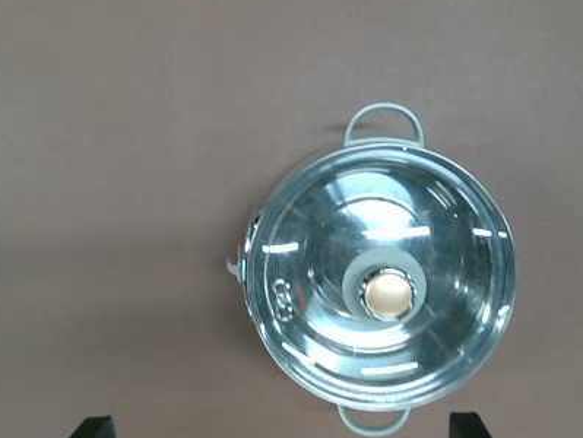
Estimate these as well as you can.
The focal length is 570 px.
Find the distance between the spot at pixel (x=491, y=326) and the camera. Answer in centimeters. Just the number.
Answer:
50.6
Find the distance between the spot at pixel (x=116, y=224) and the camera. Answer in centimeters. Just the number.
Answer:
63.4
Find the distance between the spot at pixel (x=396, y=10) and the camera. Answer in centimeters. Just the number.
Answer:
59.6
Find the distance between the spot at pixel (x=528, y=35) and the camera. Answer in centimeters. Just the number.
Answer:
59.2
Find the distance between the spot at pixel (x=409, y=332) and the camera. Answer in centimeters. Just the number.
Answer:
56.8
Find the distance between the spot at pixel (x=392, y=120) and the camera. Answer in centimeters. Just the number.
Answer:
60.8
